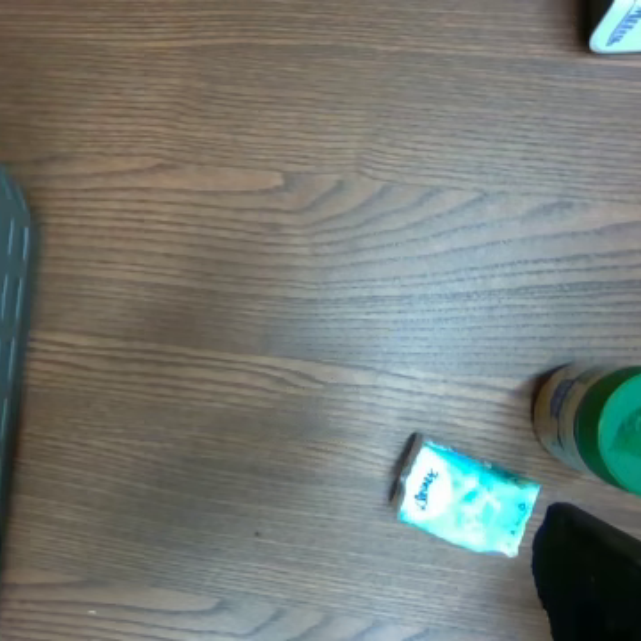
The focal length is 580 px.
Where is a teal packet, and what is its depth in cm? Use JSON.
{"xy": [462, 499], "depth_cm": 34.3}
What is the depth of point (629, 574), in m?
0.072
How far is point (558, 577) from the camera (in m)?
0.088
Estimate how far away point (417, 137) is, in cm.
37.9
